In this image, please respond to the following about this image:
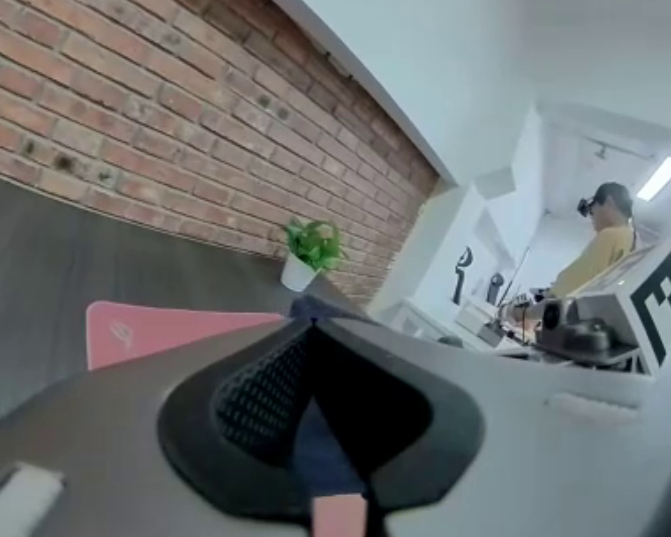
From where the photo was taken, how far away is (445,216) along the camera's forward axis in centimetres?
140.9

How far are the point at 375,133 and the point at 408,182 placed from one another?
39.6cm

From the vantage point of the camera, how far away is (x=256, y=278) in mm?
724

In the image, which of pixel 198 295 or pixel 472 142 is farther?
pixel 472 142

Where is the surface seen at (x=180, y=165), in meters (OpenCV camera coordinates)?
(-0.387, -0.242, 0.561)

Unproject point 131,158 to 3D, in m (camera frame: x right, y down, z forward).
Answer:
(-0.475, -0.230, 0.475)

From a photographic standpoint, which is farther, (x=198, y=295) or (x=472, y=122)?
(x=472, y=122)

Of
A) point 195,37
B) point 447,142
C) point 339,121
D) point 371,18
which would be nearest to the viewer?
point 195,37

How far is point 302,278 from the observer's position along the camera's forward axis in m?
0.77

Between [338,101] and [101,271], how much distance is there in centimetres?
79.7

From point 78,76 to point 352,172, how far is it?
2.926 ft

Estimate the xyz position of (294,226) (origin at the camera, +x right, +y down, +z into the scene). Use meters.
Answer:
(-0.117, -0.115, 0.741)

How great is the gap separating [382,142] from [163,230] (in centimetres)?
85.6

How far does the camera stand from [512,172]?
125.7 cm

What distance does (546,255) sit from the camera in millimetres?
3990

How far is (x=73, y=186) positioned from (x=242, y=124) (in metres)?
0.45

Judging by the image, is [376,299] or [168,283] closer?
[168,283]

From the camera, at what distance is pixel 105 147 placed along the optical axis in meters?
0.42

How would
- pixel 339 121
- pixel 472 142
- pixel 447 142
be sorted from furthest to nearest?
pixel 472 142
pixel 447 142
pixel 339 121

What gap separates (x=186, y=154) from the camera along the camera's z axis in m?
0.56

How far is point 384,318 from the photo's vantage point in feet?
5.08

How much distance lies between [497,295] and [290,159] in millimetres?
3848

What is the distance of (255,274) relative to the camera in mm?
739
